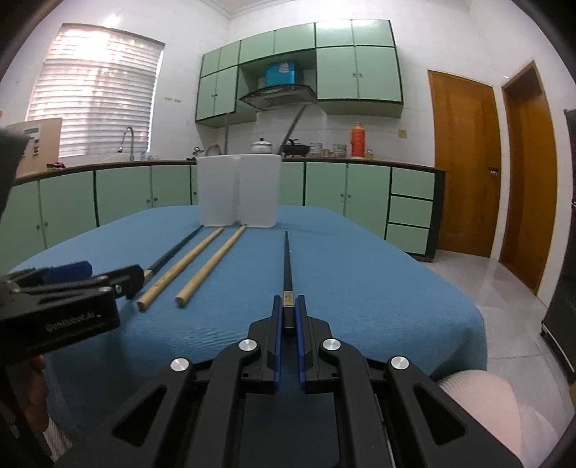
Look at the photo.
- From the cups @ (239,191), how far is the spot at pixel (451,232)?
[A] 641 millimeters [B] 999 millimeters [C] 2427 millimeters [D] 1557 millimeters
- [C]
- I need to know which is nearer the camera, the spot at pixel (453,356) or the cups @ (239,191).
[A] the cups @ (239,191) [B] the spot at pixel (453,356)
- [B]
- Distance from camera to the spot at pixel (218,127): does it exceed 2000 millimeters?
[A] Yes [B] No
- [A]
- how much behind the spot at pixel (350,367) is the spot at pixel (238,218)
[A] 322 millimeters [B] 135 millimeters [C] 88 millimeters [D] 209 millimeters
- [A]
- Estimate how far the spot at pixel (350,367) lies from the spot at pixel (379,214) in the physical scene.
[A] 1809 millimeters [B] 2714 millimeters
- [A]
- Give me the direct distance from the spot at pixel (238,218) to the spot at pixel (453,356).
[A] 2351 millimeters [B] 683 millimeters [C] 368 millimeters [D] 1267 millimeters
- [C]
